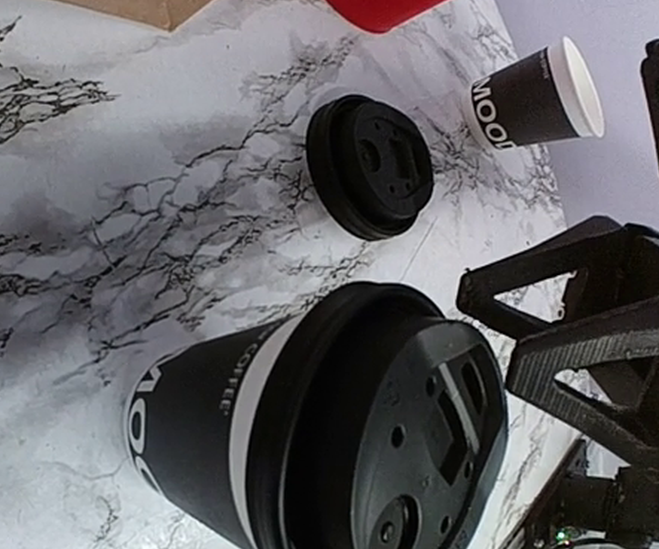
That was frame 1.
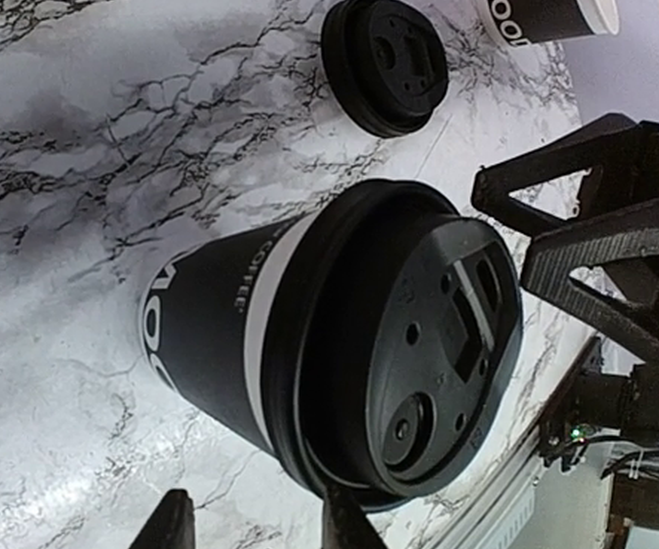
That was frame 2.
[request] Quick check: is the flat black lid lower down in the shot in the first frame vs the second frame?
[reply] yes
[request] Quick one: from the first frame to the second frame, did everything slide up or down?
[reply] up
